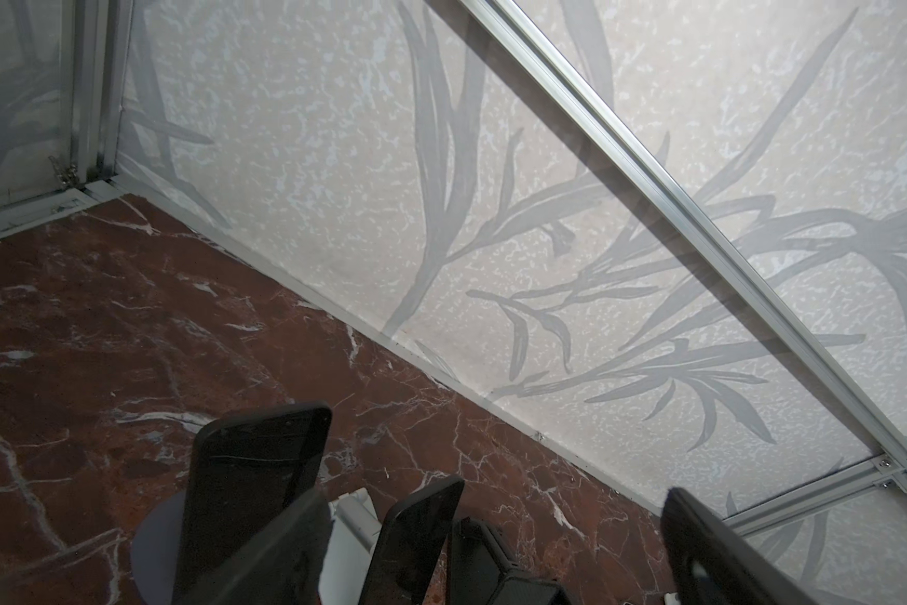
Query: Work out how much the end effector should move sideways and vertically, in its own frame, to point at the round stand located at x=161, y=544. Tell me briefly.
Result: Shift 243 millimeters left and 170 millimeters down.
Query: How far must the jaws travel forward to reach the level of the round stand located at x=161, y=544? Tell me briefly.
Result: Still 98 millimeters.
